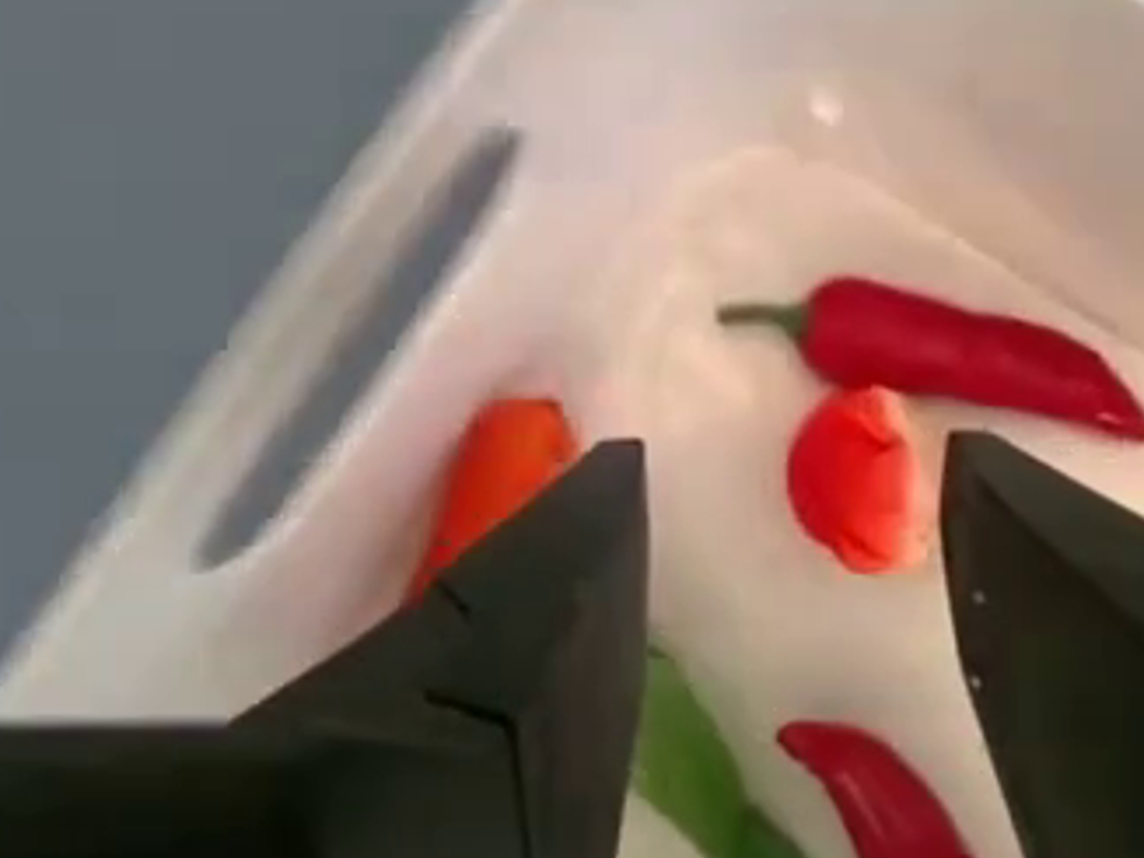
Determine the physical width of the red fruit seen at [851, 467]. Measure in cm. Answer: 2.0 centimeters
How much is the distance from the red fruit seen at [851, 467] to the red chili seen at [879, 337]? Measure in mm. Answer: 20 millimeters
